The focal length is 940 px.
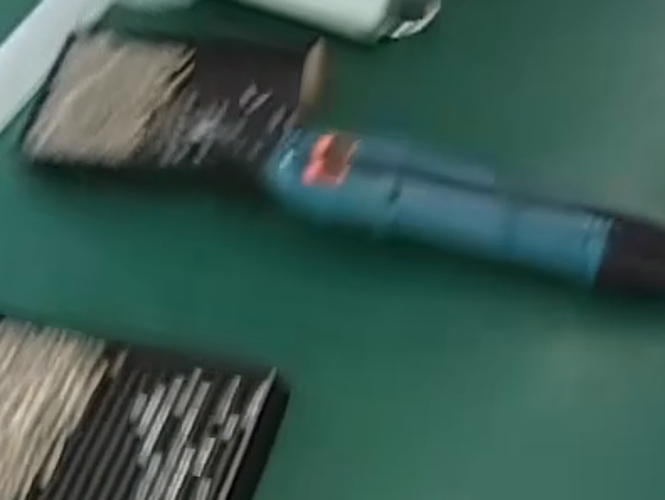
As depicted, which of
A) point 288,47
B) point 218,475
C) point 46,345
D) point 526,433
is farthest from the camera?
point 288,47

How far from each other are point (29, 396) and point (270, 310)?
4.26 inches

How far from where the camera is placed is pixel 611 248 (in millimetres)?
399

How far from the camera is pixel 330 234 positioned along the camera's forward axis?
441 millimetres

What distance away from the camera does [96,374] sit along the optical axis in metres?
0.430

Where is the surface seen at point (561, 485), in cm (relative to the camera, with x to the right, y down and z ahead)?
(12.3, 12.8, 49.3)

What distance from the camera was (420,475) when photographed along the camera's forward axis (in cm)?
50.0

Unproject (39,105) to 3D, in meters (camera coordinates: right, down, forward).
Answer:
(-0.145, -0.072, 0.521)

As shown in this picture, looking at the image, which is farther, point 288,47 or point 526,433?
point 288,47

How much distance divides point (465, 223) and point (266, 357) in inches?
4.97

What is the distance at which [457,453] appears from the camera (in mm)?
495

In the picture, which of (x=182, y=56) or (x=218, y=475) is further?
(x=182, y=56)

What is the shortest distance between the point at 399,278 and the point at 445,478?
0.420ft

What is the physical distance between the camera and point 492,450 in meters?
0.492

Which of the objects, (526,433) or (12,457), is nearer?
(12,457)

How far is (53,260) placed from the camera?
0.478 m

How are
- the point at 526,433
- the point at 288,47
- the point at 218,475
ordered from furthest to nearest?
the point at 288,47 > the point at 526,433 > the point at 218,475

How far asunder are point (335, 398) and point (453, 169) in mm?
139

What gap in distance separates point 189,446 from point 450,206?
14.9 cm

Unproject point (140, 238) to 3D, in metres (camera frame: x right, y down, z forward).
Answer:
(-0.089, -0.005, 0.474)

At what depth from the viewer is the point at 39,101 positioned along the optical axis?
0.524 meters

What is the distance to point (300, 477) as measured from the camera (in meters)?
0.500

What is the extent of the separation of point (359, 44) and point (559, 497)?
0.905ft
